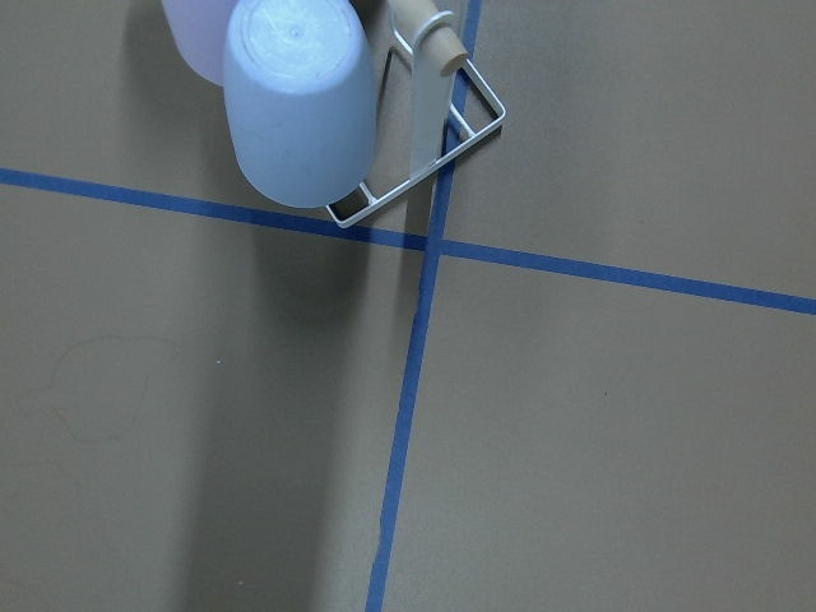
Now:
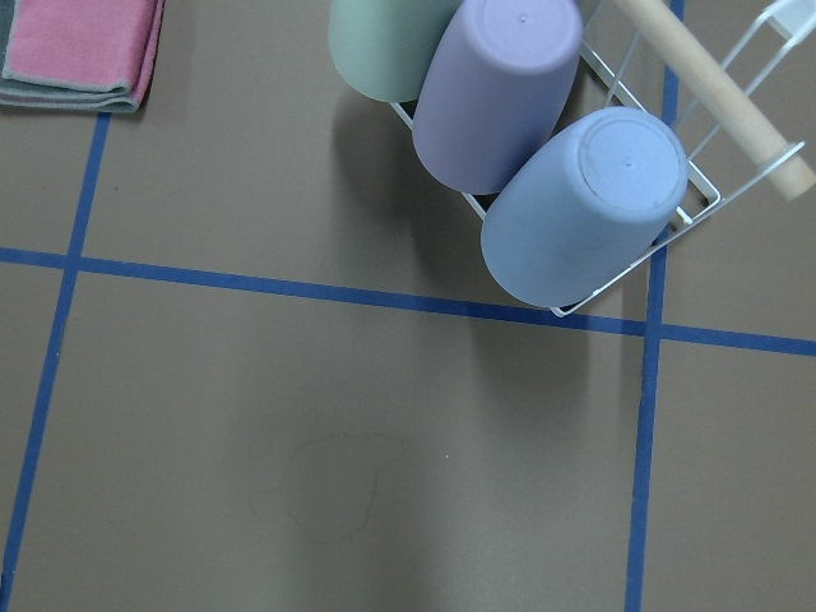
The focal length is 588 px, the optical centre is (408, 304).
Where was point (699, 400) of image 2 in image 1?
[472, 316]
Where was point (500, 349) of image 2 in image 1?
[280, 258]
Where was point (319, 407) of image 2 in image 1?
[94, 308]
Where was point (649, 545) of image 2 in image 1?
[411, 453]
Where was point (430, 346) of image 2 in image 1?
[210, 251]
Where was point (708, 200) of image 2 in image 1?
[496, 115]
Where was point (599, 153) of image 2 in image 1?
[266, 21]
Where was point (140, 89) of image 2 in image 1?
out of view
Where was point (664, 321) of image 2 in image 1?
[446, 237]
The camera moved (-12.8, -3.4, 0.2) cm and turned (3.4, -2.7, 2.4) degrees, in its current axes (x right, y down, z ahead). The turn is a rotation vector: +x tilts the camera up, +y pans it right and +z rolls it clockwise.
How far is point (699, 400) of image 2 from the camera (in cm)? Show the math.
In image 1: (472, 316)
Lens distortion: small
Without the rotation = (472, 316) rotated by (-3.4, 2.7, -2.4) degrees = (502, 348)
Parallax in x = 502 - 699 = -197 px
Pixels from centre = 502 - 408 = 94 px
Depth = (focal length * move right - pixels from centre * move ahead) / parallax = (588 * (-12.8) - 94 * 0.2) / (-197) = (-7526.4 - 18.8) / (-197) = -7545.2 / (-197) = 38.3 cm
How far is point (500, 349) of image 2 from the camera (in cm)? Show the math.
In image 1: (280, 258)
Lens distortion: small
Without the rotation = (280, 258) rotated by (-3.4, 2.7, -2.4) degrees = (308, 298)
Parallax in x = 308 - 500 = -192 px
Pixels from centre = 308 - 408 = -100 px
Depth = (focal length * move right - pixels from centre * move ahead) / parallax = (588 * (-12.8) - (-100) * 0.2) / (-192) = (-7526.4 - (-20)) / (-192) = -7506.4 / (-192) = 39.1 cm
